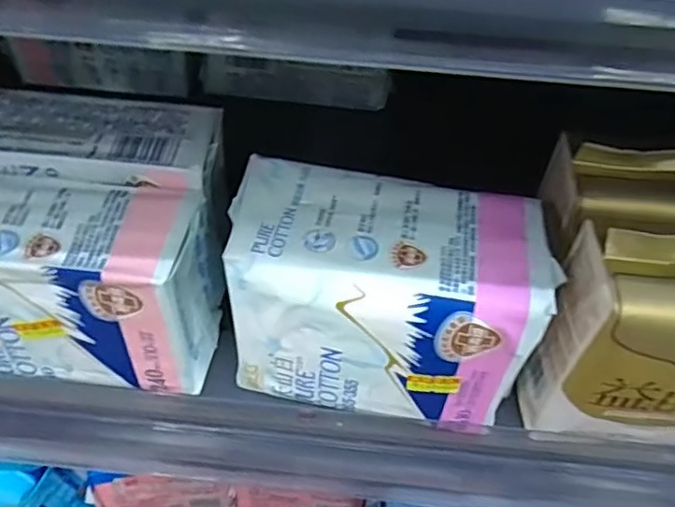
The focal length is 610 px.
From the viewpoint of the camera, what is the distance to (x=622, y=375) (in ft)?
0.753

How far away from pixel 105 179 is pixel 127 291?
58 millimetres

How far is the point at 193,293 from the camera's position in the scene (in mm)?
280

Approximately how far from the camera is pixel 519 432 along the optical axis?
28.9 cm

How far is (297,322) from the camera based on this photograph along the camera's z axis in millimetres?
242

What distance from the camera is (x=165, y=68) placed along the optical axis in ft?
1.398

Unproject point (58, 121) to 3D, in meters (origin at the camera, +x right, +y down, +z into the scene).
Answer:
(-0.130, -0.062, 0.286)

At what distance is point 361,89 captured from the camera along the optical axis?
0.424 metres

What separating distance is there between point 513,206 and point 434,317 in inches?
2.62

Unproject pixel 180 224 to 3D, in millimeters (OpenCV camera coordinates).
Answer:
(-62, -11, 244)

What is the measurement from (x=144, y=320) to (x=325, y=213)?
0.085 meters

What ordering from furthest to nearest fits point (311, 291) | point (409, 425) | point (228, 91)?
point (228, 91) > point (409, 425) > point (311, 291)

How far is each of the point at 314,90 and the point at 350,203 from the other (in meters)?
0.198

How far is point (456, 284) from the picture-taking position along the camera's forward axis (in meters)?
0.225

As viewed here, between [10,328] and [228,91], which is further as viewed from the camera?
[228,91]

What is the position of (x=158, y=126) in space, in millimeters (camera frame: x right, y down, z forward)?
(-84, -59, 287)

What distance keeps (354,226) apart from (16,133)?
0.538 ft

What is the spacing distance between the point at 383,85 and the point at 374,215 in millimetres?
202

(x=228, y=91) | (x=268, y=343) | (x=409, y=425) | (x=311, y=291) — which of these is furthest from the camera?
(x=228, y=91)

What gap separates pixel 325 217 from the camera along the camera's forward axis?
248mm

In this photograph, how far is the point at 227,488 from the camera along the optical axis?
17.79 inches

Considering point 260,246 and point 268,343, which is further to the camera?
point 268,343

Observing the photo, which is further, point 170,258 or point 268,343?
point 268,343
